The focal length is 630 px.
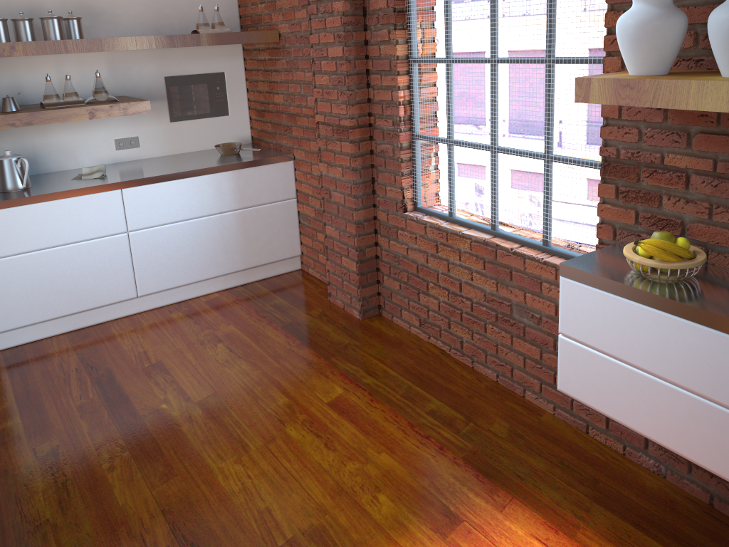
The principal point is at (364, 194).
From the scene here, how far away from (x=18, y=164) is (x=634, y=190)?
332 centimetres

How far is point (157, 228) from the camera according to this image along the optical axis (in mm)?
3964

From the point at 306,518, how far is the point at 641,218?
1580mm

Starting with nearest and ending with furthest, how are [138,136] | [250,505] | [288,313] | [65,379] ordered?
[250,505] < [65,379] < [288,313] < [138,136]

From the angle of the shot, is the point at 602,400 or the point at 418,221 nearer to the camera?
the point at 602,400

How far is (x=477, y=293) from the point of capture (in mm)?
3003

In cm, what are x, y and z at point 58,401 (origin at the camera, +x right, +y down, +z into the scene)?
(-149, 100, 304)

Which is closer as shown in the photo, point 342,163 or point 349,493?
point 349,493

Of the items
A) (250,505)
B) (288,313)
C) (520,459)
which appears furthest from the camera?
(288,313)

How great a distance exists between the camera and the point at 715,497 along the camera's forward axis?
215 centimetres

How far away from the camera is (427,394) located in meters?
2.93

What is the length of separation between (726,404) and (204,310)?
3.05m

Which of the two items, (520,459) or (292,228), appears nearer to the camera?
(520,459)

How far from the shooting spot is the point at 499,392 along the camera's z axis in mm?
2912

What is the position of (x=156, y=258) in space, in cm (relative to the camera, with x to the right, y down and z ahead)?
(-132, 41, 400)

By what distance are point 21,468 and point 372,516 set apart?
1.48 m

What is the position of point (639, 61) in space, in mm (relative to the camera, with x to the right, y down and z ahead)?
(796, -385, 1812)

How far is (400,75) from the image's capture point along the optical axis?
3236 mm

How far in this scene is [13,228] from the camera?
3515 mm

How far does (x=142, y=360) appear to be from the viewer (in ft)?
11.2

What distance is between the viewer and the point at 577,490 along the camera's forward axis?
2.27 metres

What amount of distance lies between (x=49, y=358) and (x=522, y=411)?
255cm

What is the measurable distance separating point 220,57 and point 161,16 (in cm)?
51
